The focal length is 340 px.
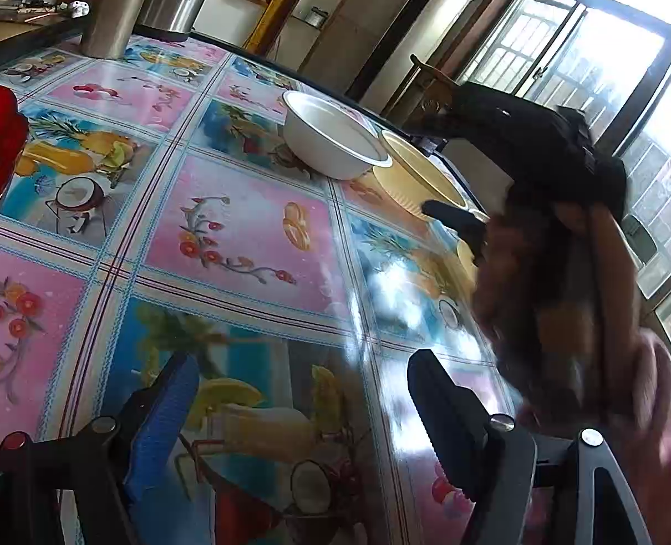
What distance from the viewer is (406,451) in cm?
16.6

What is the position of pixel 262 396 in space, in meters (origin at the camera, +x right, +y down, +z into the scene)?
(-0.032, 0.056, 0.145)

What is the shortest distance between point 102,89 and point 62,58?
104 mm

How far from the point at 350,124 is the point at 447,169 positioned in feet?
1.536

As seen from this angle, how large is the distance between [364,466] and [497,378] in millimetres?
179

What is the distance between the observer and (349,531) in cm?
11.8

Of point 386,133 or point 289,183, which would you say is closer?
point 289,183

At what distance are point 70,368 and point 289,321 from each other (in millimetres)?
115

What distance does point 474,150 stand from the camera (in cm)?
162.9

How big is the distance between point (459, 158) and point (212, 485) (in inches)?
74.73

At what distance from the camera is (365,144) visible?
371 millimetres

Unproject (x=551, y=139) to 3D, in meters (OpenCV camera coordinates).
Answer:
(0.122, -0.071, 0.151)

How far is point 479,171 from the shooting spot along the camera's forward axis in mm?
1597

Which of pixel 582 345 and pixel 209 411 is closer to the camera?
pixel 582 345

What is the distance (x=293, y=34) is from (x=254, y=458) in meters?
2.464

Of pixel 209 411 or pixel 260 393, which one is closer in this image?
pixel 209 411

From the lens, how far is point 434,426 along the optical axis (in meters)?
0.090

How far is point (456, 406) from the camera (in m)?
0.082

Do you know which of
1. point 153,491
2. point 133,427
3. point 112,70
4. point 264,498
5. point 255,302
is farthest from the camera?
point 112,70

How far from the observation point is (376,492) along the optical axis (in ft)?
0.459

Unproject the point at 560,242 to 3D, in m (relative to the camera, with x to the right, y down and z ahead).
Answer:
(0.110, -0.013, 0.139)

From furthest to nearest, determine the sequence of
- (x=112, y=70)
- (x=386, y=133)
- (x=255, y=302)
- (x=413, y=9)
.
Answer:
(x=413, y=9) → (x=386, y=133) → (x=112, y=70) → (x=255, y=302)

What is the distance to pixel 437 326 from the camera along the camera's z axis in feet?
0.876
